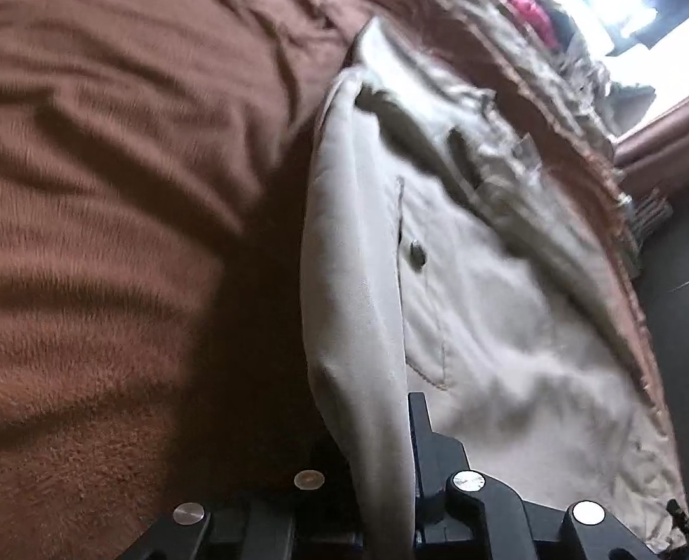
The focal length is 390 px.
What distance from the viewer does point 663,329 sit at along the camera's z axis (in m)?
1.372

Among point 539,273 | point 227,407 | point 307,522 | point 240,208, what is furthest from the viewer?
point 539,273

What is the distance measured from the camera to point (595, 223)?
0.835 meters

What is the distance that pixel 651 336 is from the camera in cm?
141.2

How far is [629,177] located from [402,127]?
5.900ft

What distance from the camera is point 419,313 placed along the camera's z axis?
0.729 ft

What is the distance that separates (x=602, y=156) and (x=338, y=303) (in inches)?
51.63

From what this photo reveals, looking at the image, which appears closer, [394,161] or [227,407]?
[227,407]

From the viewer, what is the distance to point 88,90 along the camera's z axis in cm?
15.4

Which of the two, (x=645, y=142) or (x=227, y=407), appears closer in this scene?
(x=227, y=407)

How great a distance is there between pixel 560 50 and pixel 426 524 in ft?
6.428

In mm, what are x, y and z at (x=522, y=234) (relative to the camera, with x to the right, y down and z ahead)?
(196, -53, 399)

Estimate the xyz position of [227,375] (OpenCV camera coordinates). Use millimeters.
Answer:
(-45, 36, 142)

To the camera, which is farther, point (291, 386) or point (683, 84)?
point (683, 84)

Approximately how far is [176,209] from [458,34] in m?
0.780

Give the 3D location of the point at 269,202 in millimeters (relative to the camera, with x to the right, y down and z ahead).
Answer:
(-40, -41, 202)

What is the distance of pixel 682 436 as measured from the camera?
107.7cm

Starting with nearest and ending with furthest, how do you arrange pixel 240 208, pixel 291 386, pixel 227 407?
pixel 227 407, pixel 291 386, pixel 240 208

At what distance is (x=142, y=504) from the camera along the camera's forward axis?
0.098 metres

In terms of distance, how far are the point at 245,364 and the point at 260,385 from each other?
1.1 cm

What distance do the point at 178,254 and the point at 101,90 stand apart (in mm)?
108

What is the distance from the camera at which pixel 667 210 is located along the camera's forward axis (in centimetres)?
149.2

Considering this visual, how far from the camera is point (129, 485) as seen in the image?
0.098 m
